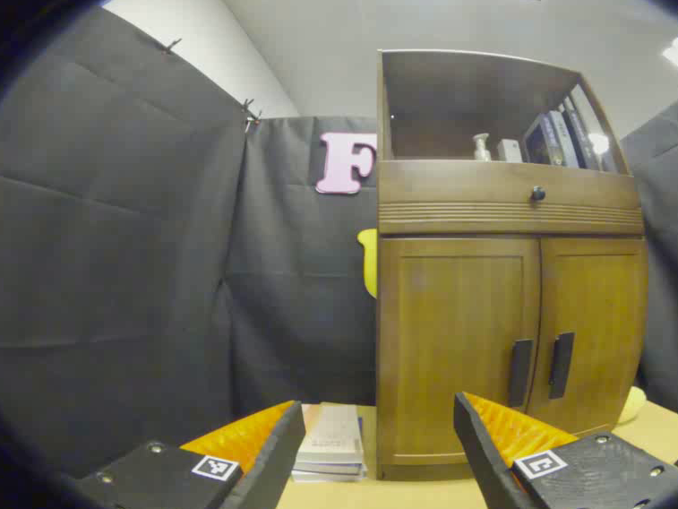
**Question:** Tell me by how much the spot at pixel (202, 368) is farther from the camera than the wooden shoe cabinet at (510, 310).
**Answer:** Approx. 365 millimeters.

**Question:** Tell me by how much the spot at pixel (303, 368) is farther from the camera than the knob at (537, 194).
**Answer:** Approx. 575 millimeters.

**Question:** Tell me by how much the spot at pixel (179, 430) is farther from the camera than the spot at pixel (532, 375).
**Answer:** Approx. 220 millimeters.

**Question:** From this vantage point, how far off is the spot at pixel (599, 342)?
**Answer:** Approx. 371 millimeters.

